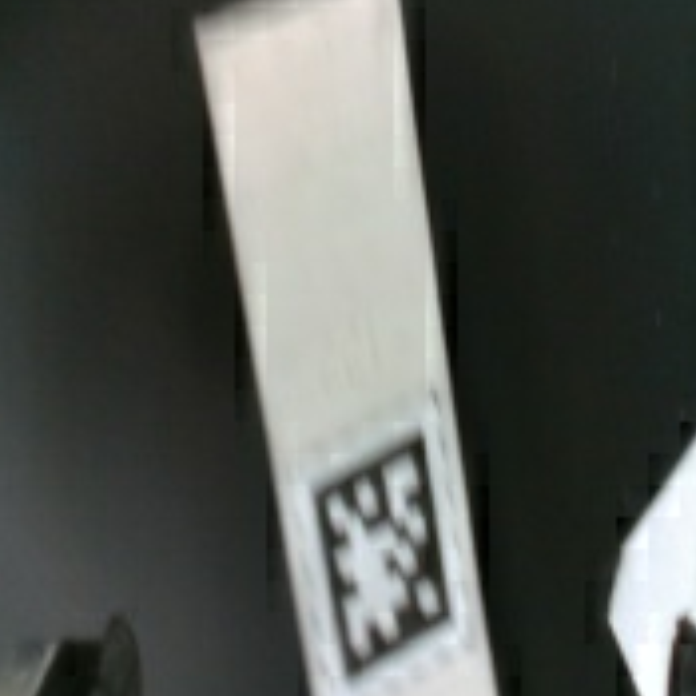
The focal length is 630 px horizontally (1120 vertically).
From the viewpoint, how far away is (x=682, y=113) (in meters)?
0.135

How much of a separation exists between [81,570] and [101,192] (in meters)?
0.044

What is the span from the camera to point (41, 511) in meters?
0.129

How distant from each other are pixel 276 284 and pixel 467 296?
5.1 cm

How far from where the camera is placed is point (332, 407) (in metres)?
0.102

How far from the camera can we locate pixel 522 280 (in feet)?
0.443

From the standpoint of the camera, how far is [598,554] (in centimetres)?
14.3

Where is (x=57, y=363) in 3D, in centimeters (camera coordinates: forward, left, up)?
(12.7, 5.7, -0.2)

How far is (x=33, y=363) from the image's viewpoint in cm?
12.6

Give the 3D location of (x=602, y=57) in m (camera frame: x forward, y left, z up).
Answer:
(0.132, -0.054, 0.035)

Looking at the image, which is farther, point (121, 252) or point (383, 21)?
point (121, 252)

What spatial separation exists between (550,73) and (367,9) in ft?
0.173

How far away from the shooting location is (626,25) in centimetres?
13.2

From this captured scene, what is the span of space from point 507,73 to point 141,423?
8.6cm

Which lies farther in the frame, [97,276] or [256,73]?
[97,276]

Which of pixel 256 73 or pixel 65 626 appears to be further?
pixel 65 626

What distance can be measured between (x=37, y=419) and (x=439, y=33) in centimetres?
9.2

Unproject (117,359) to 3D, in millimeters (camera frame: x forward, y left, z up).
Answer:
(128, 46, -1)

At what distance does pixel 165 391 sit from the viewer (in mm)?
129

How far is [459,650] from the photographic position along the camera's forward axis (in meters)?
0.109

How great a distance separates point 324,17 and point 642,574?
0.343ft
